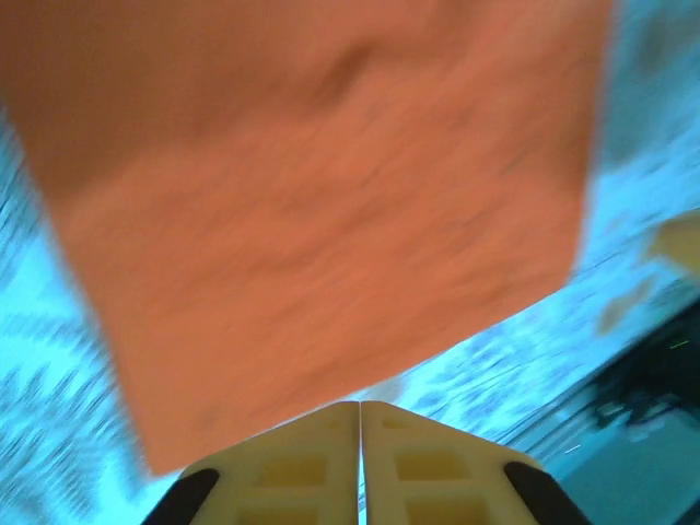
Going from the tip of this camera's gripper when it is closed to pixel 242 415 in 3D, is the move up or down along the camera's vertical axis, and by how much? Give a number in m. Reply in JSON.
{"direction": "down", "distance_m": 0.036}

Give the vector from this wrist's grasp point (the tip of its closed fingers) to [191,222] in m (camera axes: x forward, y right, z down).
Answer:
(0.060, -0.060, -0.049)

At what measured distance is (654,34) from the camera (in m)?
0.241

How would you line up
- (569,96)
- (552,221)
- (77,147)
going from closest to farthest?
(77,147) < (569,96) < (552,221)

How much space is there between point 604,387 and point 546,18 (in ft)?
1.065

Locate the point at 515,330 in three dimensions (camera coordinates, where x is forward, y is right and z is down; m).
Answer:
(0.285, 0.109, 0.045)

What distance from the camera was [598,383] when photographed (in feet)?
1.255

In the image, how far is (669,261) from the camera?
0.191 metres

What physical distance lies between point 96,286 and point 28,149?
47 mm

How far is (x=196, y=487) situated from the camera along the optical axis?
0.059 meters

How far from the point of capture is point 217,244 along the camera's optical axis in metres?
0.161

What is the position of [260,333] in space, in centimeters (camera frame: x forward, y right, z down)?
(18.3, -4.0, 3.0)

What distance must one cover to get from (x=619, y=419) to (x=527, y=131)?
14.50 inches

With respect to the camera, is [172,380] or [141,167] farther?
[172,380]

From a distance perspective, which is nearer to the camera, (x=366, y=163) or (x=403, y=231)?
(x=366, y=163)

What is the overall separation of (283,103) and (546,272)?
197mm

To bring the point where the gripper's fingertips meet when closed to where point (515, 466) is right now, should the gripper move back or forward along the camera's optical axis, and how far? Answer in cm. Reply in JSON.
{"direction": "back", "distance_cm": 3.1}

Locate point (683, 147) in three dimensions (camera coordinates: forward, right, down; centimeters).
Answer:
(30.3, 23.7, -8.3)

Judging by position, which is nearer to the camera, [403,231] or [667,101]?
[403,231]

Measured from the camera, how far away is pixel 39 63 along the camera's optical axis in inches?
4.60

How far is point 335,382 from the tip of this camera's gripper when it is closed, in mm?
123

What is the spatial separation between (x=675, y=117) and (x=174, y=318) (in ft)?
1.090

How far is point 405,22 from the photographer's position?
0.541 ft

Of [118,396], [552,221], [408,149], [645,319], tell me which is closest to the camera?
[118,396]

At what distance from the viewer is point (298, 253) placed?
0.587ft

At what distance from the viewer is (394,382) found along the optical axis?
0.243 m

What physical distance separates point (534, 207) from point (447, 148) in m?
0.075
